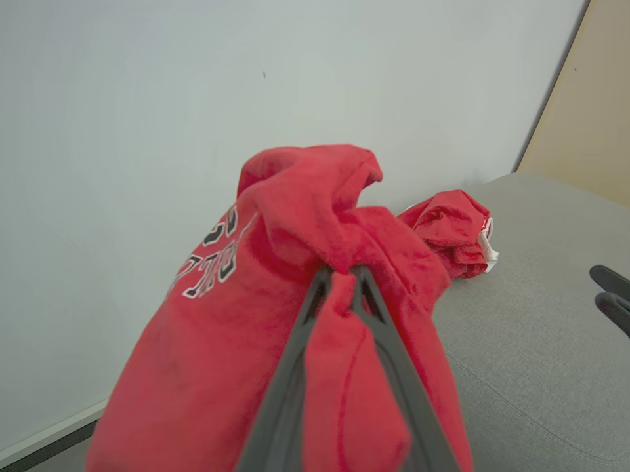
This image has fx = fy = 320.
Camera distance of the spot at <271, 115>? 543 mm
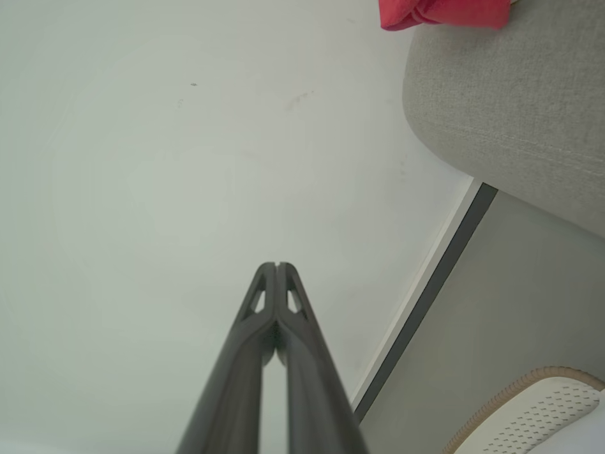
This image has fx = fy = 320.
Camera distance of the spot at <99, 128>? 493 mm
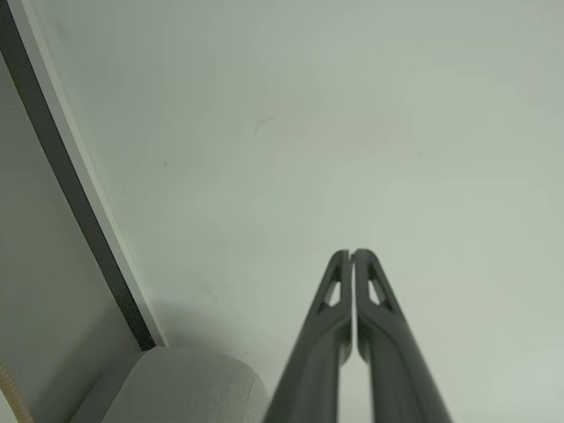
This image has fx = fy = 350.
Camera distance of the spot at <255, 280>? 715 mm
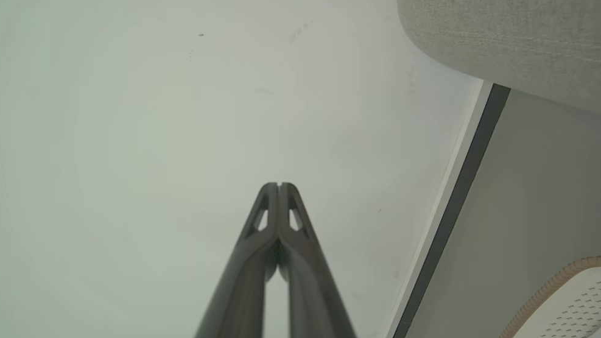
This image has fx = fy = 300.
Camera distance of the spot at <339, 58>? 537 mm
